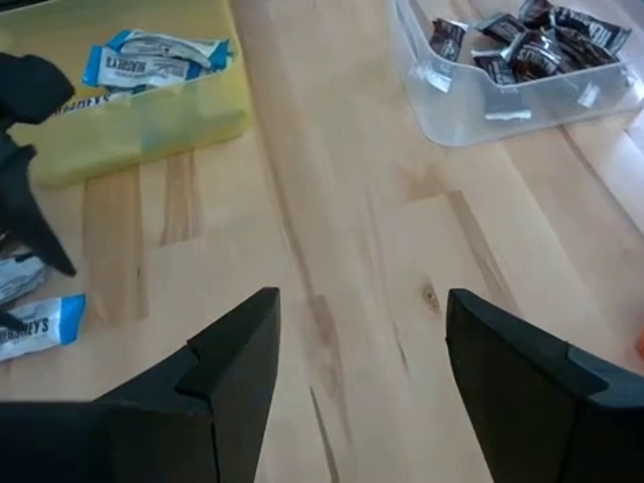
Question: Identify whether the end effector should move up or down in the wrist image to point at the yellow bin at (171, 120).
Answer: Up

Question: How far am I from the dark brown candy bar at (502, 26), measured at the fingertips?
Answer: Roughly 33 centimetres

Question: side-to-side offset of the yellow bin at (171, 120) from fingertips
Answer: Left 12 centimetres

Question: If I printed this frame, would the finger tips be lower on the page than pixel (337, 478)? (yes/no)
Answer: No

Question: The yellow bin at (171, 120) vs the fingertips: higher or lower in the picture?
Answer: Higher

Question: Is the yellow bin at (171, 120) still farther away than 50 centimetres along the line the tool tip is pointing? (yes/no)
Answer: No

